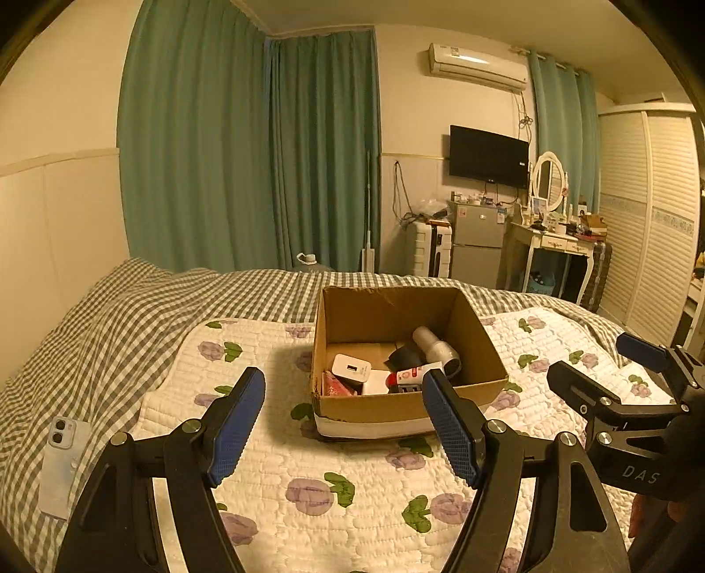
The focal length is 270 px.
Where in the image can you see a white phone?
(61,462)

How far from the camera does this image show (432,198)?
2023 mm

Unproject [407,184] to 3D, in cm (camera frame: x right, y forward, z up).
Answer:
(53.4, 202.5, 95.9)

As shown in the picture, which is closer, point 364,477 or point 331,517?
point 331,517

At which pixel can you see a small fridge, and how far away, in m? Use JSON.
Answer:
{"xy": [476, 246], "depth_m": 1.776}

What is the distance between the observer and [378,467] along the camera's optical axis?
10.46 inches

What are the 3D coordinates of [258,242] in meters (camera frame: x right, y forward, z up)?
(-0.647, 2.006, 0.461)

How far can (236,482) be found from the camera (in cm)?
21.5

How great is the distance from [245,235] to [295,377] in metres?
1.61

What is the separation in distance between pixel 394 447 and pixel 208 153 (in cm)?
157.8

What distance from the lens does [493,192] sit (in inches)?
74.42

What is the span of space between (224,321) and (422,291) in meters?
0.35

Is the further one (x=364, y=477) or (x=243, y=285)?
(x=243, y=285)

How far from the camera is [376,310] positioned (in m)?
0.42

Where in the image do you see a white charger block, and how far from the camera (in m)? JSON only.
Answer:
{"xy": [350, 367], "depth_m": 0.340}

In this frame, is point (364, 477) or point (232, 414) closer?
point (232, 414)

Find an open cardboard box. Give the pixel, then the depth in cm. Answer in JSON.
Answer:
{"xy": [397, 405], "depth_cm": 25.3}

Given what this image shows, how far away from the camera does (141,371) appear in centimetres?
29.6

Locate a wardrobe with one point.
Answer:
[652,220]

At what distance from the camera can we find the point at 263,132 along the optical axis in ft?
6.10

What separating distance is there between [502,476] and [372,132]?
2.35 metres

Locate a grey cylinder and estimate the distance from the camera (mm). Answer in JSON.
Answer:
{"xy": [435, 346], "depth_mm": 378}

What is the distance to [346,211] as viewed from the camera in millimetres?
2248
